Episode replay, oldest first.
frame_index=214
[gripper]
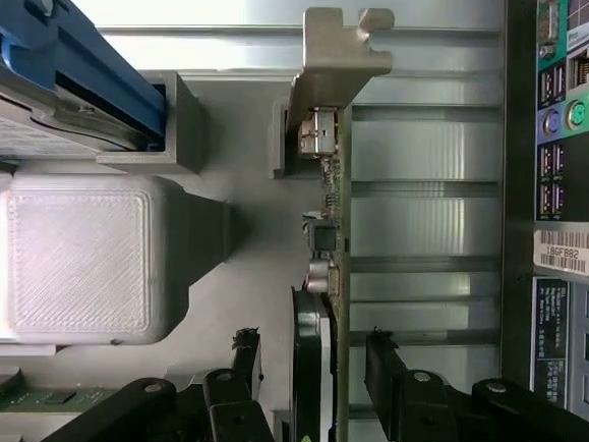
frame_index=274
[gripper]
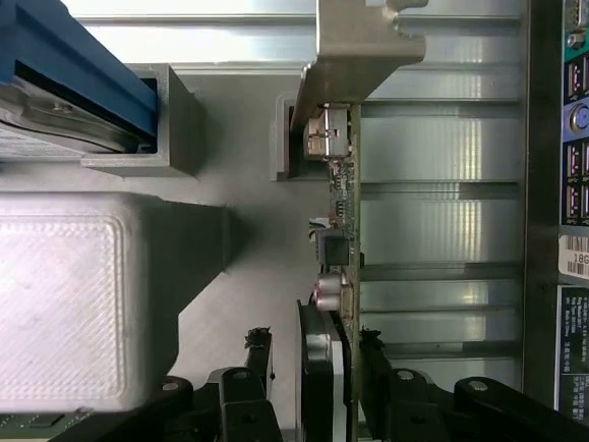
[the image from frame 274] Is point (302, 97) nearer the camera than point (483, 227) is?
yep
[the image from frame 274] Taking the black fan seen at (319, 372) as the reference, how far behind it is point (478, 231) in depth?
8.0 centimeters
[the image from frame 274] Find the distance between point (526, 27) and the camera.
17.9 centimeters
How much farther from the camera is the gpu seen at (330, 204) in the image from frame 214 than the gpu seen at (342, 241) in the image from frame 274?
2.0 centimeters
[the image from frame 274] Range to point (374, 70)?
7.6 centimeters
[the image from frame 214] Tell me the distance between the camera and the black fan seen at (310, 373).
12.9 centimeters
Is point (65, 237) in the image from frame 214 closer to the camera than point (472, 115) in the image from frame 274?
yep
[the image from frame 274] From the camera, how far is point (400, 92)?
19.3 centimeters
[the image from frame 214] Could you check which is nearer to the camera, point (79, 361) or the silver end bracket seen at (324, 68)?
the silver end bracket seen at (324, 68)
